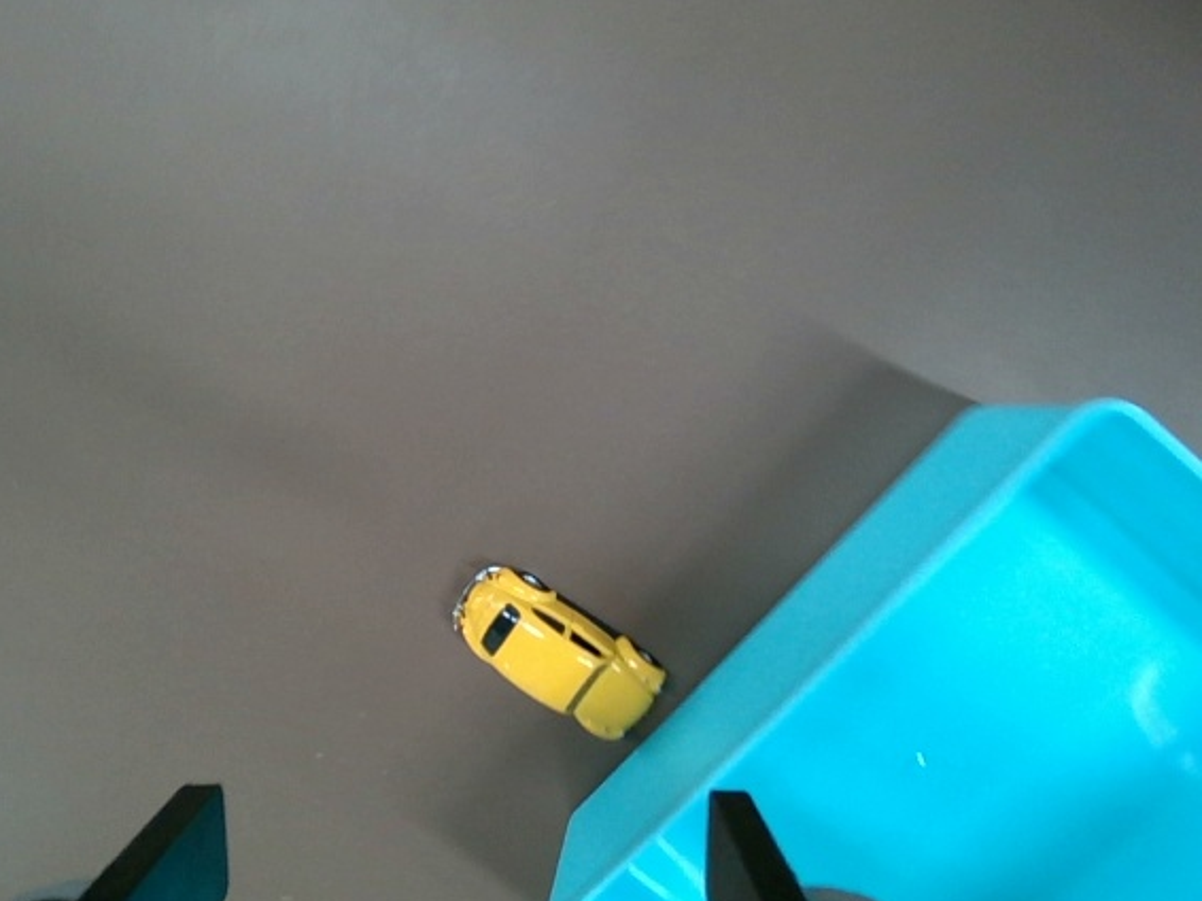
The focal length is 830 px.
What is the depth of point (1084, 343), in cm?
36.9
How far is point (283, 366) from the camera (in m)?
0.404
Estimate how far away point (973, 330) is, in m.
0.372
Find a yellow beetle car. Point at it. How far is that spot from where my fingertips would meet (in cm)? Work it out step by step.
Where the fingertips would meet: pixel (473, 808), depth ≈ 16.4 cm
Yellow beetle car: pixel (561, 655), depth ≈ 39.2 cm
Forward = object depth - fingertip depth = 39.2 - 16.4 = 22.8 cm
Right of the fingertips ≈ 2.7 cm
Down from the fingertips ≈ 1.0 cm
Straight-line distance = sqrt(forward^2 + right^2 + down^2) = sqrt(22.8^2 + 2.7^2 + 1.0^2) = 23.0 cm
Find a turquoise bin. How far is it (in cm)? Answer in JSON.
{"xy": [958, 723], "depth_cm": 41.4}
